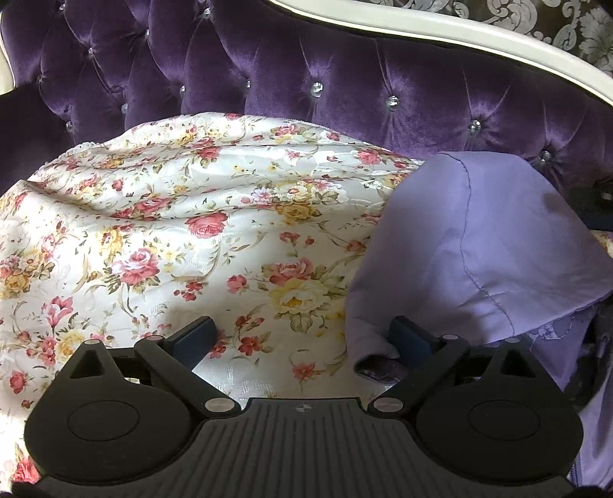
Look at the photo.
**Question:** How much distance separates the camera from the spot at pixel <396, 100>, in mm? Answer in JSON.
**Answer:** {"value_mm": 274}

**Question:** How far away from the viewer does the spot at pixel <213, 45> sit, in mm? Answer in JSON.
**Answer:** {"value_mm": 281}

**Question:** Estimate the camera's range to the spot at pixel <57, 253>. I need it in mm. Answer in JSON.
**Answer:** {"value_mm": 153}

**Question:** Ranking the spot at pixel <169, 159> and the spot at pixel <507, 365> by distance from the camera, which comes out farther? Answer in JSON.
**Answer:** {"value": "spot at pixel <169, 159>"}

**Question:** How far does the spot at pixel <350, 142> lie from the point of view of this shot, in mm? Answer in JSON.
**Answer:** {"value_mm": 290}

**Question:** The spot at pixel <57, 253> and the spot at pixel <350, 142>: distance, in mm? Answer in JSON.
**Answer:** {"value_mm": 296}

